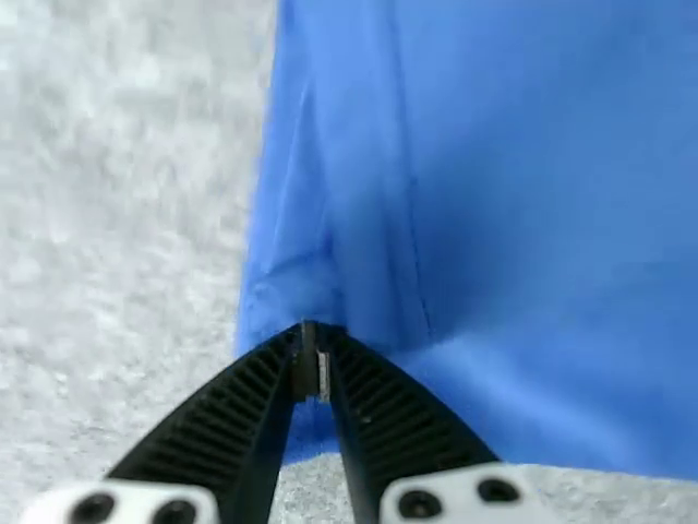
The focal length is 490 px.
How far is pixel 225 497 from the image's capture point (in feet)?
0.249

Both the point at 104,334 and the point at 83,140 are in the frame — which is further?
the point at 104,334

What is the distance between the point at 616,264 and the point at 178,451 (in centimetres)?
11.2

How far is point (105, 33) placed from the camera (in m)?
0.100

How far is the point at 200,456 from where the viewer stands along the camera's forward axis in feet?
0.276

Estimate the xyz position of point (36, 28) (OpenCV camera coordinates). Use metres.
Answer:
(-0.060, -0.046, 0.100)

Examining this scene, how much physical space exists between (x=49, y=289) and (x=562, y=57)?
133mm

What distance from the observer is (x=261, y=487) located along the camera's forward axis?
3.64 inches

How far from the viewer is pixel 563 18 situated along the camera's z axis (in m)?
0.101

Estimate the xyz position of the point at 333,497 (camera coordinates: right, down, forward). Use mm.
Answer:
(-1, 82, 170)

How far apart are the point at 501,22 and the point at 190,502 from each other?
103 mm

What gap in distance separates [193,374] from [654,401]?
0.133 meters

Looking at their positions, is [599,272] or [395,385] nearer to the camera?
[395,385]

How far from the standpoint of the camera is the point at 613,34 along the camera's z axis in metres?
0.103

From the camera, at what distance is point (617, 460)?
152 millimetres

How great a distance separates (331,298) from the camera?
0.126 meters

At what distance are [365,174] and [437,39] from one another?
3.2cm

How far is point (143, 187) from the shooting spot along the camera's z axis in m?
0.116

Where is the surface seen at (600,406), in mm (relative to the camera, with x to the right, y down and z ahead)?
(76, 43, 144)

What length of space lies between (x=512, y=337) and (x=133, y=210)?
0.336 feet

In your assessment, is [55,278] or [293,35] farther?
[55,278]
